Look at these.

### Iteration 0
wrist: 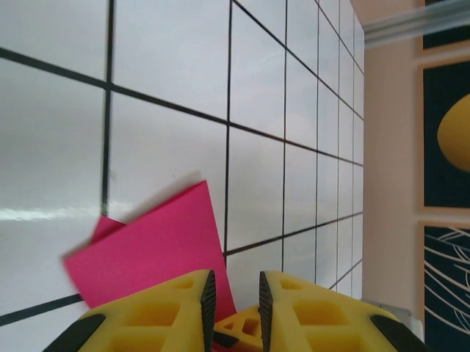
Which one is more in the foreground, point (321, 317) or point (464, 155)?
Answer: That would be point (321, 317).
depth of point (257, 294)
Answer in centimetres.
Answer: 26.0 cm or so.
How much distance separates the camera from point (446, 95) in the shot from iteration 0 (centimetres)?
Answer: Looks like 61.8 cm.

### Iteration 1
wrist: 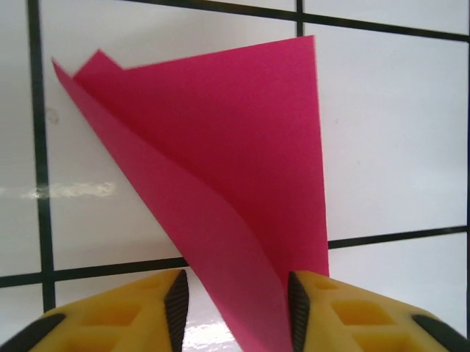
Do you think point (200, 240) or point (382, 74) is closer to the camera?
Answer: point (200, 240)
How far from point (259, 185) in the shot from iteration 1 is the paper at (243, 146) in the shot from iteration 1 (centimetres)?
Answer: Best guess: 1.7 cm.
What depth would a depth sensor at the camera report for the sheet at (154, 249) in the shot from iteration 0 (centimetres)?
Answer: The depth is 16.5 cm.
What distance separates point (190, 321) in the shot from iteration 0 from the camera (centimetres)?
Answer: I'd estimate 6.2 cm.
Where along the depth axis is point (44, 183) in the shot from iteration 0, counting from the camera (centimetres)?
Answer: The depth is 11.9 cm.
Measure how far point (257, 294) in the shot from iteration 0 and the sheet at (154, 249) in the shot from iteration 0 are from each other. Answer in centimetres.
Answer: The distance is about 13.2 cm.
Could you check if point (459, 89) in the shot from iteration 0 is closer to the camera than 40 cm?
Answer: No.
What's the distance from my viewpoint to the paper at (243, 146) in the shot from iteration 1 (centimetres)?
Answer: Maybe 11.7 cm.
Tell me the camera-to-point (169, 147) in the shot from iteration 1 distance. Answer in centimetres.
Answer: About 10.9 cm from the camera.
